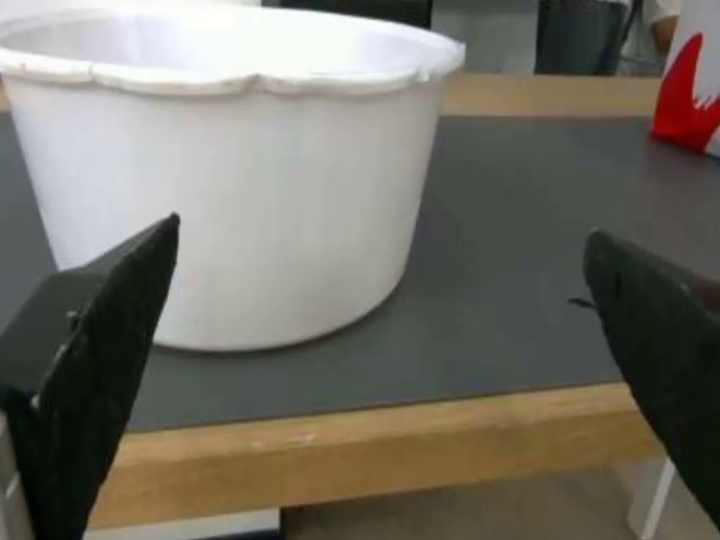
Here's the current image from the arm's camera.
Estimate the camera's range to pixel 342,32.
About 356 millimeters.
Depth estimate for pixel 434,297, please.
About 278 millimeters.
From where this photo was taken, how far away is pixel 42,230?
About 305 millimeters.
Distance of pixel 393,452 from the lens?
About 213 millimeters.
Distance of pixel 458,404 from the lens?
About 222 millimeters.
